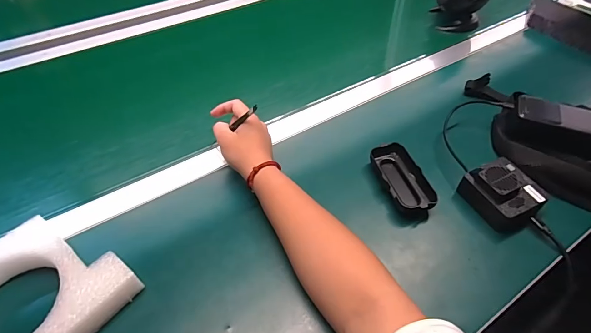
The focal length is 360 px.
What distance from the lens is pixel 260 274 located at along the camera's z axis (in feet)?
1.333

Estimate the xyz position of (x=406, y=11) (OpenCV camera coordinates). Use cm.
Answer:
(38.7, -54.1, 124.7)

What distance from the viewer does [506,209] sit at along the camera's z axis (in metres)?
0.427

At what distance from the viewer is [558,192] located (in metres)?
0.478

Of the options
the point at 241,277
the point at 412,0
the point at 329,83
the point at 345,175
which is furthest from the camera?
the point at 329,83

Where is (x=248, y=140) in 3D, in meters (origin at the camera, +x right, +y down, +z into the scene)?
(-0.061, -0.034, 0.462)

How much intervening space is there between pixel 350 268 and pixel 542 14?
785 mm

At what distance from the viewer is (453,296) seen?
39.9 centimetres

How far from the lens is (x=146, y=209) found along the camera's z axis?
1.557ft

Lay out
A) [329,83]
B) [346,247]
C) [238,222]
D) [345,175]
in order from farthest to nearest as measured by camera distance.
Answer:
[329,83]
[345,175]
[238,222]
[346,247]

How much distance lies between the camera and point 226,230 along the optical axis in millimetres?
444

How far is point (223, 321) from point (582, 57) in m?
0.802

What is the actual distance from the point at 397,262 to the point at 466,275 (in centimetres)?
7.8

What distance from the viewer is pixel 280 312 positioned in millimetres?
380

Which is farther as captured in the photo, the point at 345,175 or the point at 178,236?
the point at 345,175

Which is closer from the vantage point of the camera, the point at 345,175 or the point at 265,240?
the point at 265,240

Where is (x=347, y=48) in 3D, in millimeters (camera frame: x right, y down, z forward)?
(200, -450, 1367)

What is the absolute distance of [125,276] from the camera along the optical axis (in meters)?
0.367

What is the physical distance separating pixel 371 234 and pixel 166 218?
0.263 metres

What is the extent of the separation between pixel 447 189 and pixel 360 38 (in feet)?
3.268

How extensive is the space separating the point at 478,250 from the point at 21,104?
83.1 cm

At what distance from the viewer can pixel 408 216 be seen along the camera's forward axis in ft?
1.528

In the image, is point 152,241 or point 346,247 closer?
point 346,247
